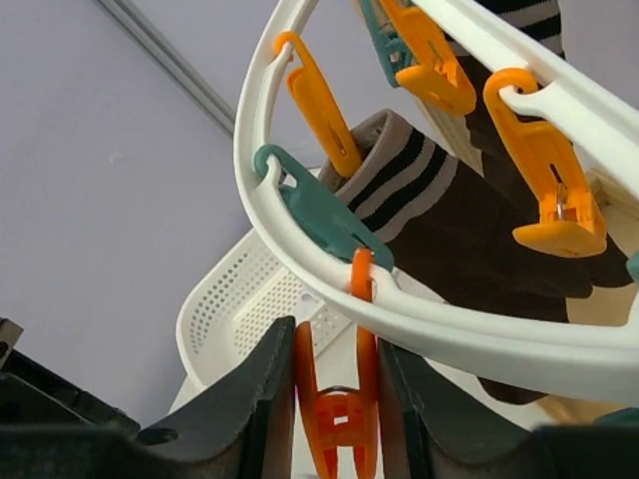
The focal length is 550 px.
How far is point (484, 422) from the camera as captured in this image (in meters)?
0.078

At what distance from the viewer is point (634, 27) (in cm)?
56.9

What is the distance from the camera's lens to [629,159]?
11.9 centimetres

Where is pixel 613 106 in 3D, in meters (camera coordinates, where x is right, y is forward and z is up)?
(0.068, 0.125, 0.031)

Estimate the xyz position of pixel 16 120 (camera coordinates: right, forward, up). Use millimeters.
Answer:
(-409, 760, 160)

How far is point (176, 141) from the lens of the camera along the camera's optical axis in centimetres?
94.3

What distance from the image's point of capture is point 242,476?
0.067 m

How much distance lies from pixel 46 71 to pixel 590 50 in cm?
71.3

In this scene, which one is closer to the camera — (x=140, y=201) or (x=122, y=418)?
(x=122, y=418)

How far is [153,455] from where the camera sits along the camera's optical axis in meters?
0.041

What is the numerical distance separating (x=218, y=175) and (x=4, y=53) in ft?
1.220

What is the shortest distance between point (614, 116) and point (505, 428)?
0.085 meters

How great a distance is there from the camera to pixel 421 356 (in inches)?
4.45

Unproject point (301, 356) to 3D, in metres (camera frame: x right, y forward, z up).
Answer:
(-0.004, 0.132, -0.028)

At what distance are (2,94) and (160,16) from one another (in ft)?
0.836

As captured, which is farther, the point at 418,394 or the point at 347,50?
the point at 347,50

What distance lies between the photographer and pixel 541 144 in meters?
0.146

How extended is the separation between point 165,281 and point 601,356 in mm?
888

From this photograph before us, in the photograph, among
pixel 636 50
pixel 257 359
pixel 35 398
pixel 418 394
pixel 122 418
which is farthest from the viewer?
pixel 636 50

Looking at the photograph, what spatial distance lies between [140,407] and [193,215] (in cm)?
33.1

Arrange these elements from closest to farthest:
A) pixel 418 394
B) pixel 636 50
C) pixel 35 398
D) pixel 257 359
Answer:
pixel 418 394 < pixel 257 359 < pixel 35 398 < pixel 636 50

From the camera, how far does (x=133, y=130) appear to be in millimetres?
885

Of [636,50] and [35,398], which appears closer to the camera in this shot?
[35,398]
